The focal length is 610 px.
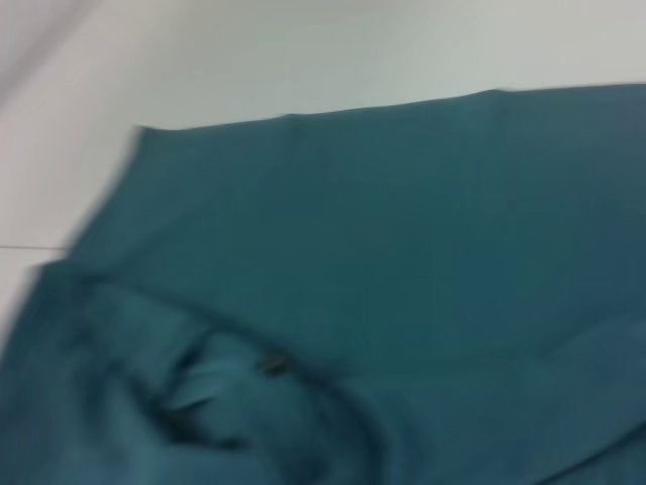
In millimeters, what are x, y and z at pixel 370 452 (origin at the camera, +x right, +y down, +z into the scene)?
(23, 113, 336)

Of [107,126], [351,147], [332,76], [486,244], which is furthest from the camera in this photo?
[107,126]

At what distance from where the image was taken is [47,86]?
0.918 meters

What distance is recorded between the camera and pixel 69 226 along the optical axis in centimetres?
63.3

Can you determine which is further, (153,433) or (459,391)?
(153,433)

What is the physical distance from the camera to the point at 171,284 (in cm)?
50.1

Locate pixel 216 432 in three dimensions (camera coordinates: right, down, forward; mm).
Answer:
(-70, 117, 384)

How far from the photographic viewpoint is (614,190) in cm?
38.6

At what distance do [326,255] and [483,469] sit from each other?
19.6cm

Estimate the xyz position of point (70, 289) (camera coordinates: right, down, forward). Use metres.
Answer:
(-0.229, 0.039, 0.546)

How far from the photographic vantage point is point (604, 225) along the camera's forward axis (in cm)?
37.2

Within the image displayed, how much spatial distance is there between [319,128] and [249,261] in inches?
6.13

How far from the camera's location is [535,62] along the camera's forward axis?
19.93 inches

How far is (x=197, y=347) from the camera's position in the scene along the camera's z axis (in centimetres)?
43.7

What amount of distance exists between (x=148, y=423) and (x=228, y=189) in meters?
0.227

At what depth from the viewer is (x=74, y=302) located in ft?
1.743

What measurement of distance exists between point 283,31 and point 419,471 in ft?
1.853

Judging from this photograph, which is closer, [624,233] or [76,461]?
[624,233]

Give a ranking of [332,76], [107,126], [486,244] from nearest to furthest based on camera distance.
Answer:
[486,244], [332,76], [107,126]

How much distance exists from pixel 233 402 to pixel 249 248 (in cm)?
14.2

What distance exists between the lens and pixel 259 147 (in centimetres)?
58.4

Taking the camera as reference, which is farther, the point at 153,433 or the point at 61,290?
the point at 61,290

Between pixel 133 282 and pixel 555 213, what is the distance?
0.339 meters
